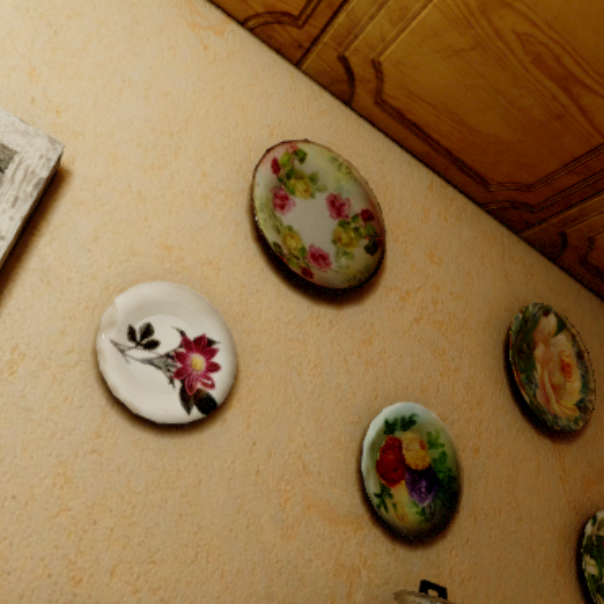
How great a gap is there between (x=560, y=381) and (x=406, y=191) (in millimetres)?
712

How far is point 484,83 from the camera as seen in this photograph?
1380 mm

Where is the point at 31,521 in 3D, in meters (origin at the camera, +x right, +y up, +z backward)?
(-0.42, -0.34, -0.72)

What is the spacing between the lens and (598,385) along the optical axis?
5.68 feet

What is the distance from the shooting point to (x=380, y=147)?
1.52 m

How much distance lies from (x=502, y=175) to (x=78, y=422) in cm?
130

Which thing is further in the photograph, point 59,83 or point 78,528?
point 59,83

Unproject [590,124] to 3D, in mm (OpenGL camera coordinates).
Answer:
(667, 401, -1414)

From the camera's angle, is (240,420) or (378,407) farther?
(378,407)

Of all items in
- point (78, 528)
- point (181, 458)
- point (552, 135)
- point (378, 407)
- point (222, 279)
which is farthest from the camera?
point (552, 135)

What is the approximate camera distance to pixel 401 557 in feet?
3.57

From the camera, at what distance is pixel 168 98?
45.9 inches

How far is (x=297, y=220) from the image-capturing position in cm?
123

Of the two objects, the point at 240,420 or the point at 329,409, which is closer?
the point at 240,420

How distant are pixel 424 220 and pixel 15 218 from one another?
1.05 metres

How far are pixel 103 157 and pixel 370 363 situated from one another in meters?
0.72

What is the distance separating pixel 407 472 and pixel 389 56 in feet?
3.20

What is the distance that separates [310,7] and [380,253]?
0.57 metres

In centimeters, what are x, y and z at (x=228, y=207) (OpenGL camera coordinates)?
(-17, 20, -116)

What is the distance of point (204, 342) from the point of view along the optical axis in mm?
991

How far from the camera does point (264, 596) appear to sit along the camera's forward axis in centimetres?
89

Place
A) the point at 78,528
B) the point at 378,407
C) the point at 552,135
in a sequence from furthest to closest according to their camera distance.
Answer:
the point at 552,135 > the point at 378,407 > the point at 78,528

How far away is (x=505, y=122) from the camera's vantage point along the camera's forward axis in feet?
4.76
